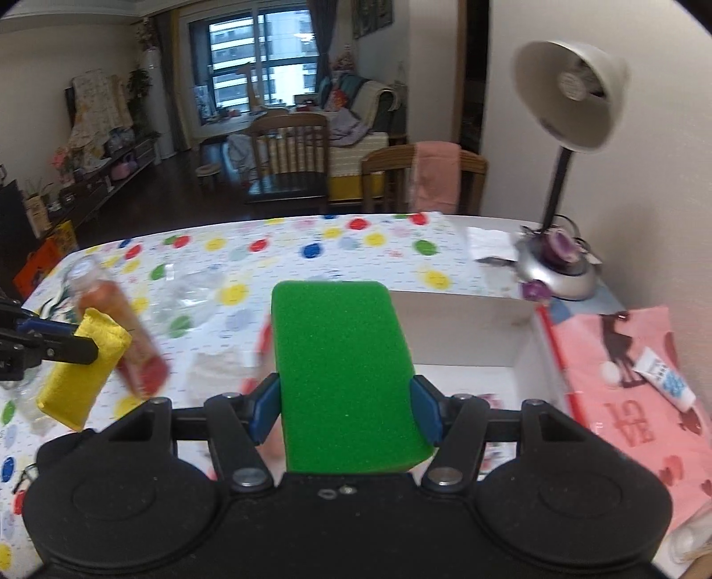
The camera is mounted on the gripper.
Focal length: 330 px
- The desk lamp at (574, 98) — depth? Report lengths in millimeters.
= 265
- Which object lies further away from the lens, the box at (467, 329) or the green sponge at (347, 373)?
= box
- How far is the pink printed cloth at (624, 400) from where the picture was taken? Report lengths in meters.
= 0.310
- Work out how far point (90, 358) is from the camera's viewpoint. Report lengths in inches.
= 6.5
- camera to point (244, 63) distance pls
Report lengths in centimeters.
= 370.8
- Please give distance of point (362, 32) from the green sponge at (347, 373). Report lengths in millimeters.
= 3872
